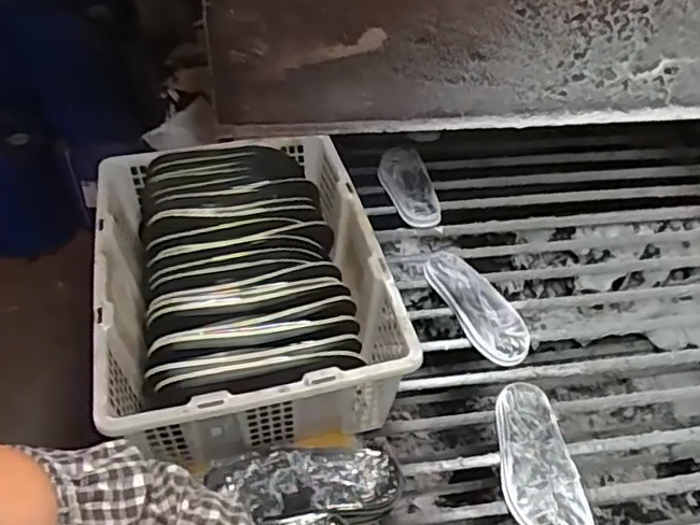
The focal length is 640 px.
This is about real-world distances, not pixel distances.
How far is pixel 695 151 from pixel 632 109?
1.254 ft

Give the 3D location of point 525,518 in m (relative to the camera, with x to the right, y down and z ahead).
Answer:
(0.210, 0.306, 0.765)

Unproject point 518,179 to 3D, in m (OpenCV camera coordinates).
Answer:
(0.342, -0.169, 1.296)

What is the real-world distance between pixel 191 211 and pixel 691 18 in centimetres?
82.4

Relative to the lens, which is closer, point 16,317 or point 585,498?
point 585,498

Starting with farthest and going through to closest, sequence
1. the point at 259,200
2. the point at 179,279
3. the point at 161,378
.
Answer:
the point at 259,200 → the point at 179,279 → the point at 161,378

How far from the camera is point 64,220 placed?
2128mm

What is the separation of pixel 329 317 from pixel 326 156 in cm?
37.5

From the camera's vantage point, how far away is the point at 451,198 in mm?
1265

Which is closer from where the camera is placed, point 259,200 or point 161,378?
point 161,378

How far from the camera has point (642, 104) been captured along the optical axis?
42.94 inches

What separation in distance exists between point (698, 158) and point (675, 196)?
13.6 centimetres

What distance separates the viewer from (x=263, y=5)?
2.927ft

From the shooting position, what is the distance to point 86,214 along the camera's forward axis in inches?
82.14

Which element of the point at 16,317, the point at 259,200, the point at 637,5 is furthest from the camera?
the point at 16,317

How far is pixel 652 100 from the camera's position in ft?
3.56

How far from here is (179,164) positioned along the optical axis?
957 millimetres

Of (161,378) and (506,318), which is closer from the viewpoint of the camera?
(161,378)

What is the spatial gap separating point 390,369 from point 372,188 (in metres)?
0.63

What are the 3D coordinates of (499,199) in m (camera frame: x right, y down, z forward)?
(0.295, -0.125, 1.263)

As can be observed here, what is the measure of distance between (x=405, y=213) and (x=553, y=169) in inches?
14.48

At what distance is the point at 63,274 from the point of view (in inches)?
79.52

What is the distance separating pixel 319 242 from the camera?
822 mm
